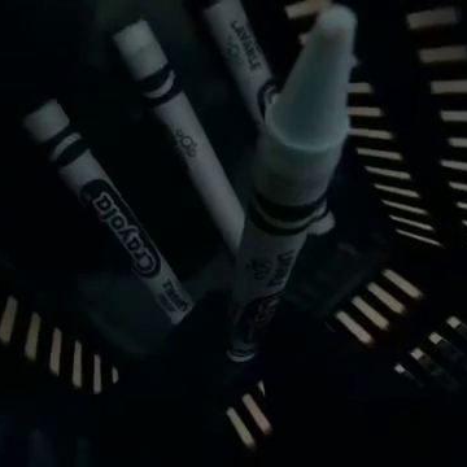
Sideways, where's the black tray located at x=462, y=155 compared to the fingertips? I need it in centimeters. 4.2 right
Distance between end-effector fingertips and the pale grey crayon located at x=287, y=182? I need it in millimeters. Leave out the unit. 58
